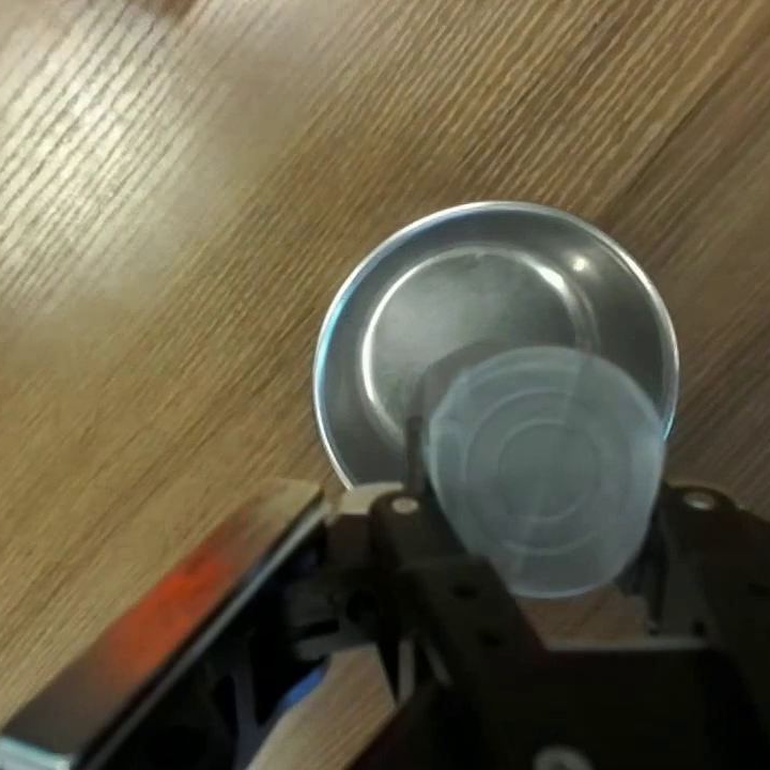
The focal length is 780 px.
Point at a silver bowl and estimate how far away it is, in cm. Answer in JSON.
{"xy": [459, 305], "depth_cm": 29.3}
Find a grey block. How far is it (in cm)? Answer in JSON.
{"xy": [549, 453], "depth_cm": 13.4}
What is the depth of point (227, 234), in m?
0.288
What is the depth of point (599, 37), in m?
0.274
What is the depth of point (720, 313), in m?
0.299
